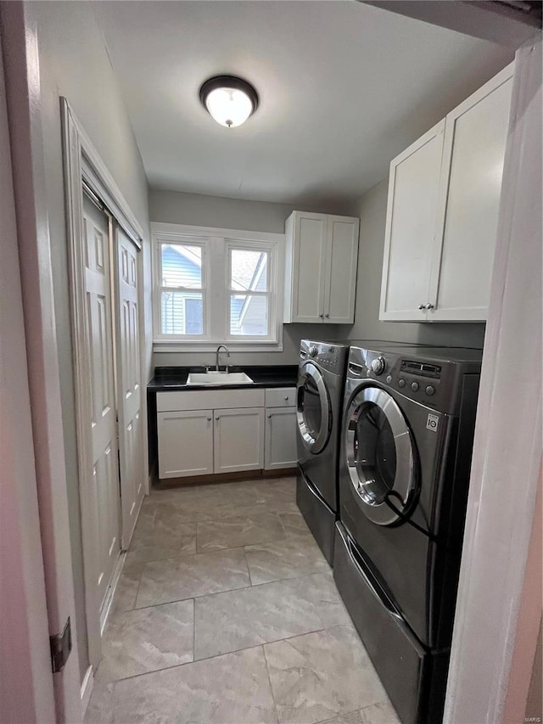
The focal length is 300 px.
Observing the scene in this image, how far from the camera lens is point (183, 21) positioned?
119cm

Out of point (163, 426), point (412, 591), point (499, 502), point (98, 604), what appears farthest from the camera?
point (163, 426)

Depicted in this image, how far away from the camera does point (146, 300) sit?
2.46m

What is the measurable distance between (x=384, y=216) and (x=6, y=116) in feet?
8.52

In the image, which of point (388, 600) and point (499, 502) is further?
point (388, 600)

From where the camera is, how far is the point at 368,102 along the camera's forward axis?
160 centimetres

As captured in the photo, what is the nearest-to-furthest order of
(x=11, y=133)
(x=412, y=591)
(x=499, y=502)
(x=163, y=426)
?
(x=11, y=133)
(x=499, y=502)
(x=412, y=591)
(x=163, y=426)

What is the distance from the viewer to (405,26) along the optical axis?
1.17m

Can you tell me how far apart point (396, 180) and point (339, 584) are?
2.29 meters

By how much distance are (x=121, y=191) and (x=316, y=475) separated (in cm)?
201

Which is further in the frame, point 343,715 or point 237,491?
point 237,491

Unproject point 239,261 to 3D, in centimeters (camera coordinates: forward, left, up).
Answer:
(310, 33, 102)

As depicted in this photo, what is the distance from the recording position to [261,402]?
2676mm

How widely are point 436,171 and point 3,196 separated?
1.75m

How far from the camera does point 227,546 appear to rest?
77.2 inches

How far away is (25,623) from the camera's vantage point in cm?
44

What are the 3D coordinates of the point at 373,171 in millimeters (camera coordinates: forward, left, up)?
(2373, -802, 1491)

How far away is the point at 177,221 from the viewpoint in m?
2.84

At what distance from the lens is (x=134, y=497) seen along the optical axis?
211cm

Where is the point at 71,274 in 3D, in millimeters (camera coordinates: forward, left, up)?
(1007, 665, 291)

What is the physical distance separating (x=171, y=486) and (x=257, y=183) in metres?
2.73

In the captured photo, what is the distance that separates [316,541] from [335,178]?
9.07 feet
